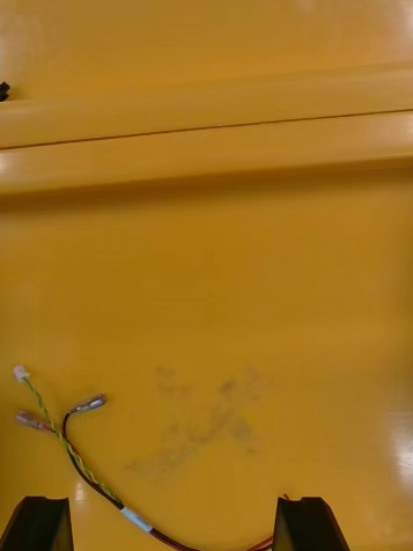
Question: I'd like the distance from the camera to pixel x=377, y=131.
Answer: I'd say 0.161 meters.

Question: Camera distance of pixel x=322, y=182?
Answer: Estimated at 0.226 meters.

Question: Work out how far pixel x=128, y=263 is from the camera's viewpoint.
Answer: 0.231 meters.

Question: I want to know how far pixel x=102, y=252 is from the camera.
Answer: About 0.229 meters.

Question: How far is pixel x=299, y=208 from where the picture was taken?
Answer: Roughly 0.229 meters from the viewpoint.

Question: Pixel x=266, y=413 is how far from the camera?
Answer: 0.253 meters.

Question: Is the separation between pixel x=91, y=266 and the camera under 0.1 meters? Reply YES or NO.
Answer: NO

